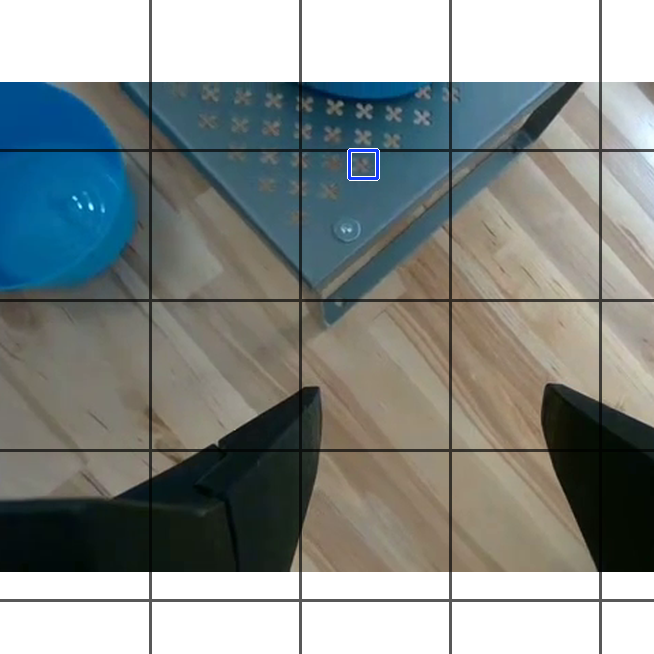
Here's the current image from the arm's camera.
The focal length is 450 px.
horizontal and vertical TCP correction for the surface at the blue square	Left: 2.2 cm; up: 5.5 cm
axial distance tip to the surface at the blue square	8.4 cm
